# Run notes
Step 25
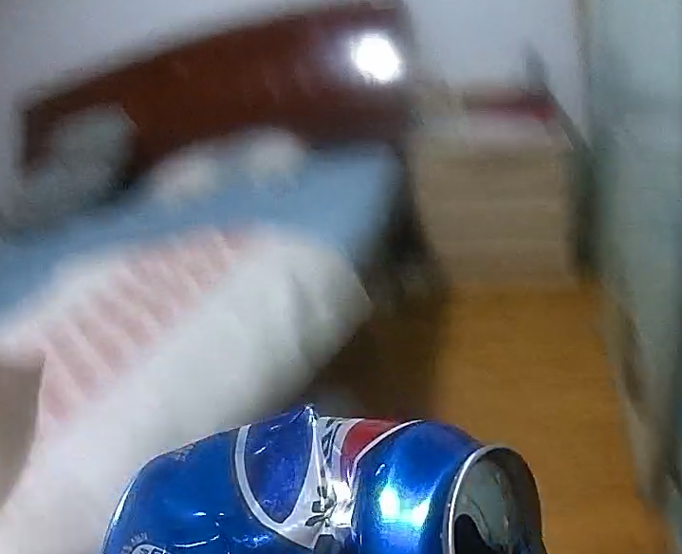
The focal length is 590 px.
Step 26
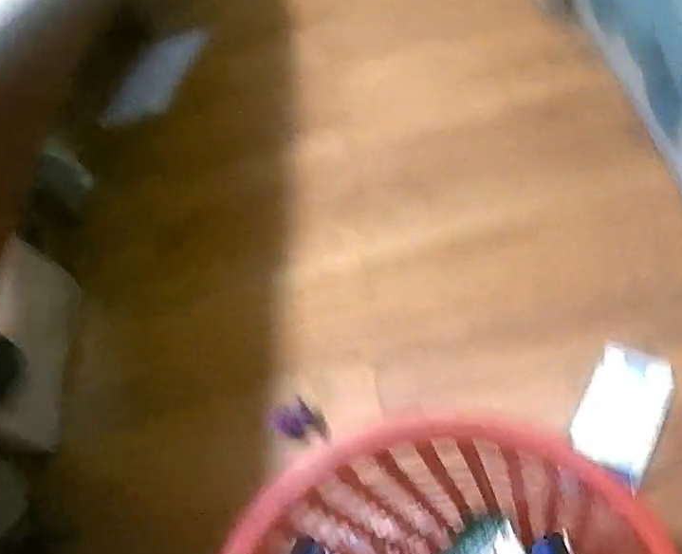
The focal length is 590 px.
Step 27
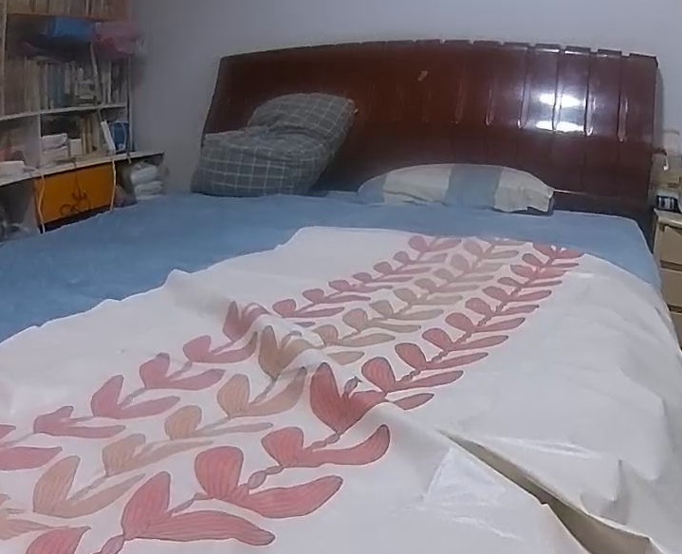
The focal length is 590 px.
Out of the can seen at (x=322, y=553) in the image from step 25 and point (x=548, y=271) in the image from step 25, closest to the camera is the can seen at (x=322, y=553) in the image from step 25.
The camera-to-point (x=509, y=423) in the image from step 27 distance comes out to 0.43 m.
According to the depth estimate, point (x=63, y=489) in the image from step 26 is 0.70 m from the camera.
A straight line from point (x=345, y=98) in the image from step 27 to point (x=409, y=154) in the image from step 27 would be 0.37 m long.
